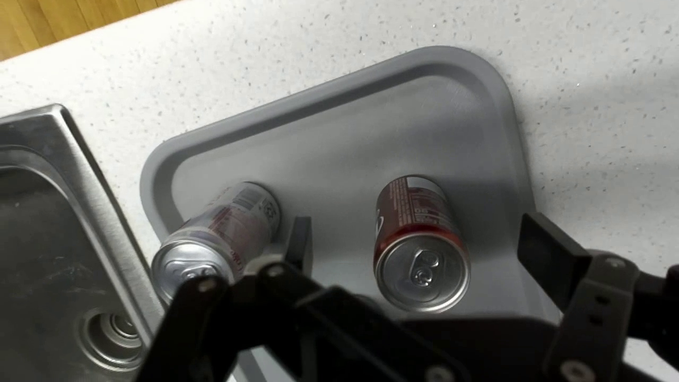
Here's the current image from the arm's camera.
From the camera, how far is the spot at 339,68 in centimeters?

29.0 cm

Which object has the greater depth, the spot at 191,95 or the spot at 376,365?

the spot at 191,95

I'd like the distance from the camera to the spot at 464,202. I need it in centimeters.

31.2 cm

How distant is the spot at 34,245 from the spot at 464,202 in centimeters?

39.9 cm

